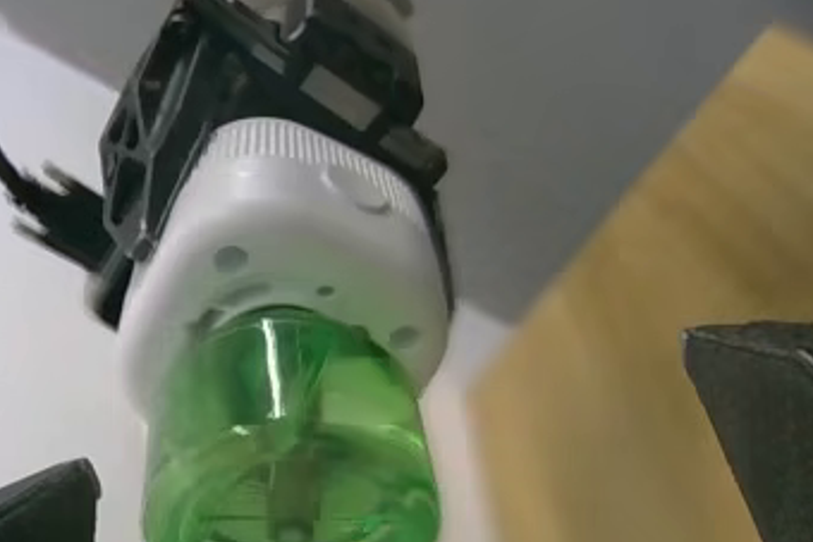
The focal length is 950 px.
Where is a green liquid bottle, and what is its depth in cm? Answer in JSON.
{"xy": [290, 500], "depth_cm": 13.5}
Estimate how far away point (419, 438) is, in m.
0.138
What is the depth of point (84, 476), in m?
0.113
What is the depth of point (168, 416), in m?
0.149
